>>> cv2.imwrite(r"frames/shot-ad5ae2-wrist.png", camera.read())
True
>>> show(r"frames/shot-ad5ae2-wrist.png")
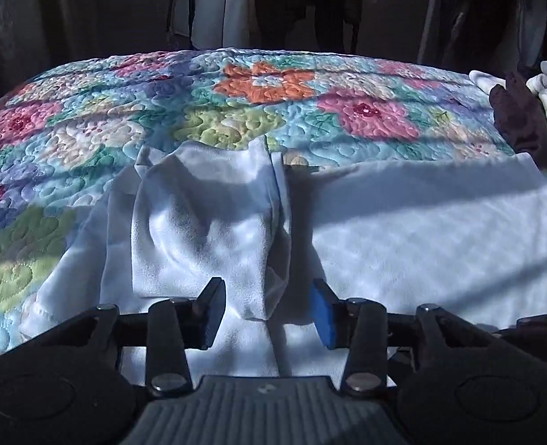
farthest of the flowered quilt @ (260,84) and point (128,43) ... point (128,43)
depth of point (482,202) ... 342 millimeters
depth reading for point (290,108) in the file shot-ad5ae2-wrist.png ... 464 millimeters
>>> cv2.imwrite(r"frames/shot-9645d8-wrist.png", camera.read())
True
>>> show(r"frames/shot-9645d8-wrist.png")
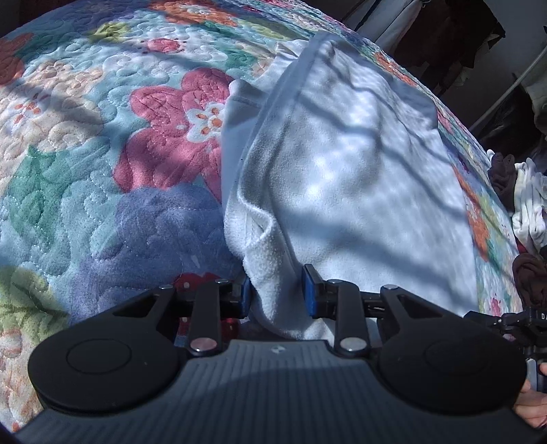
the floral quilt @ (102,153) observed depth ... 143 millimeters
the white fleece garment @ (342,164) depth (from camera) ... 202 millimeters
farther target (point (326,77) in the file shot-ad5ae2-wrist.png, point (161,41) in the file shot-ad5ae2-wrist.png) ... point (161,41) in the file shot-ad5ae2-wrist.png
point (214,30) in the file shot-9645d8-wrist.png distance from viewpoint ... 287 millimeters
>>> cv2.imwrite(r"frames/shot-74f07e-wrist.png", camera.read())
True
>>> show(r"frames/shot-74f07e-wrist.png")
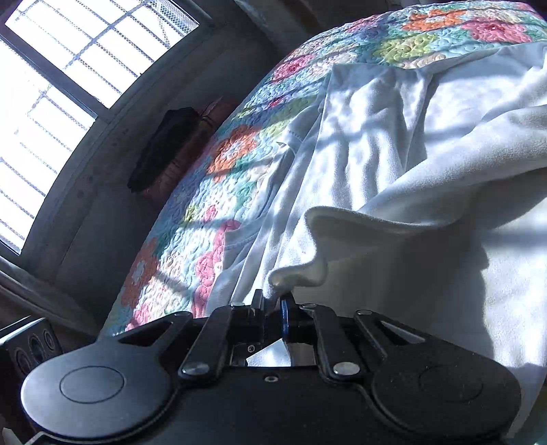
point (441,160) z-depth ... 147 millimeters
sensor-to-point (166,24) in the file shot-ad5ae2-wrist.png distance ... 964 millimeters
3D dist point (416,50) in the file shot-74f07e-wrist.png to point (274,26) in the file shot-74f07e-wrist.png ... 845 millimeters
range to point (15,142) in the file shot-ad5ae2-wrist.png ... 382 millimeters
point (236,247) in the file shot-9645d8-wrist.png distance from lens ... 130 millimeters
